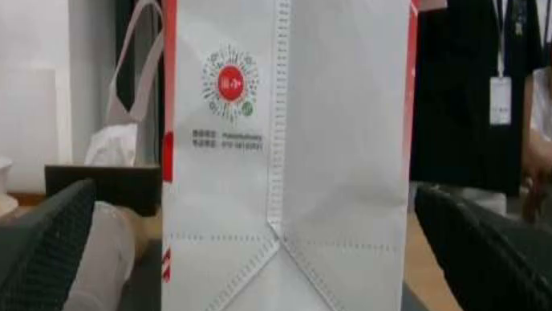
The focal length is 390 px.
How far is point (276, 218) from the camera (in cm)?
30.4
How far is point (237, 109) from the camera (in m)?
0.297
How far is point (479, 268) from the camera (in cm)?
9.2
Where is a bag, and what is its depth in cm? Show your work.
Location: (292, 22)
Opposite edges: (165, 145), (408, 155)
Size in the image = √((408 - 165)² + (155 - 145)²) = 243 px
True size ≈ 18.0 cm
Depth = focal length · true size / size in the image = 390 · 18.0 / 243 = 28.9 cm
